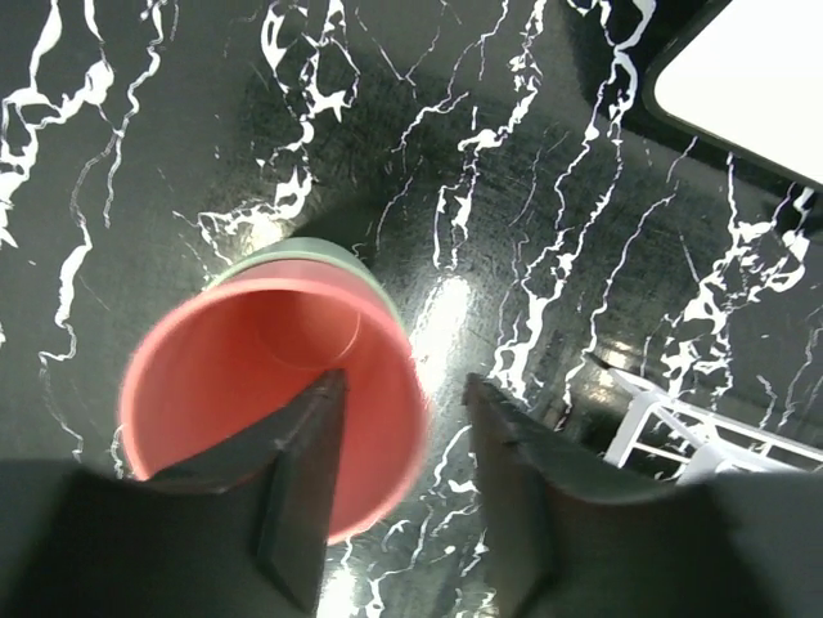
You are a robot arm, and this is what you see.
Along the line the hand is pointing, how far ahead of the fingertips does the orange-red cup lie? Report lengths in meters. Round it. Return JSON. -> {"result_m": 0.05}
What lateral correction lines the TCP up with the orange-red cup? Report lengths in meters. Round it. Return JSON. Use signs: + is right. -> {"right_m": -0.07}
